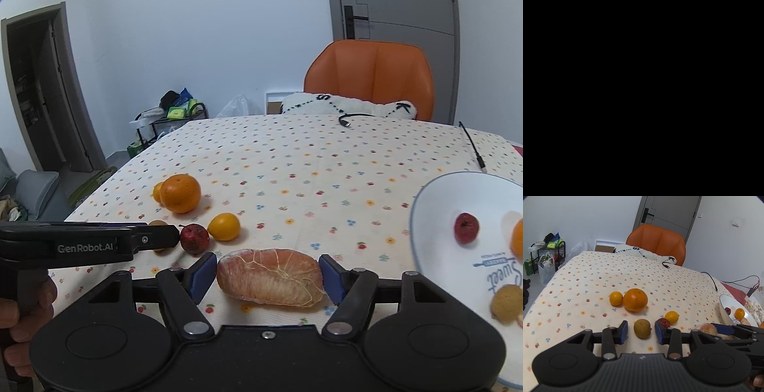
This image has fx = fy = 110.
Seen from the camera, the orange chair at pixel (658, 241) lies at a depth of 0.846 metres.
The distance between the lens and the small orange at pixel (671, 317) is 0.190 metres.
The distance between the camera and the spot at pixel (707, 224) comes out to 1.113 metres.
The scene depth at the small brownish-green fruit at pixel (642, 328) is 0.153 metres.
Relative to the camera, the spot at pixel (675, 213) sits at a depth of 1.287 metres.
